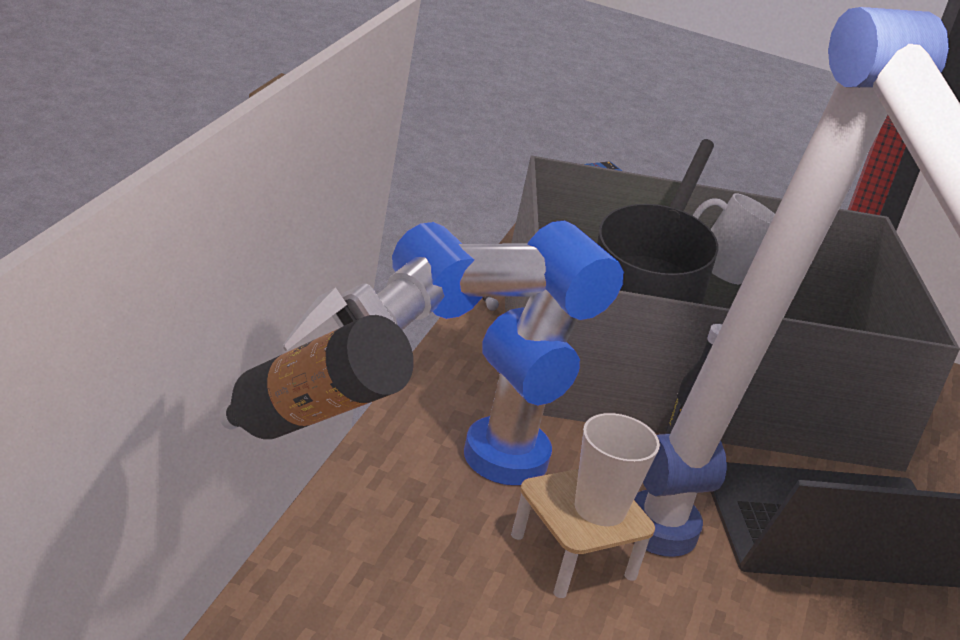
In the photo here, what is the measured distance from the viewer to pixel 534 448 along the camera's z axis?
5.881 ft

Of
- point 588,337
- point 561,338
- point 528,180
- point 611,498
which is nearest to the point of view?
point 611,498

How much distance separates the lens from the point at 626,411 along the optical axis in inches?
75.50

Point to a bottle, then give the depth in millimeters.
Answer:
(321, 379), 1428 millimeters

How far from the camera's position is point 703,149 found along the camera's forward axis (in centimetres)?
203.5

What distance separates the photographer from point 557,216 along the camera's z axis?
2196mm

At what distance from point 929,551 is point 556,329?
1.799ft

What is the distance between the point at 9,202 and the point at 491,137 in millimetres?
1786

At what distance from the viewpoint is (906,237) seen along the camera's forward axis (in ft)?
9.854

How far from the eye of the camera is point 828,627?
1649 millimetres

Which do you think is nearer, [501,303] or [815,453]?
[815,453]

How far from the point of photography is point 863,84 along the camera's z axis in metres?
1.279

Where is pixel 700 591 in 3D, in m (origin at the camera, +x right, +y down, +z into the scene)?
(0.275, 0.338, 1.663)

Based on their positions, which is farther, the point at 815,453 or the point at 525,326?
the point at 815,453

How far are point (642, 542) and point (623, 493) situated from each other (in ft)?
0.290

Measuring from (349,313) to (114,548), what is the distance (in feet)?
1.746

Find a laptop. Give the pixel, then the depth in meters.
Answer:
(839, 525), 1.628 meters

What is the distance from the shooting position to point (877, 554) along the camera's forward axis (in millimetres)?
1686

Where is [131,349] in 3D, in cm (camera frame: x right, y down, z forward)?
(-44.0, 3.7, 168.4)
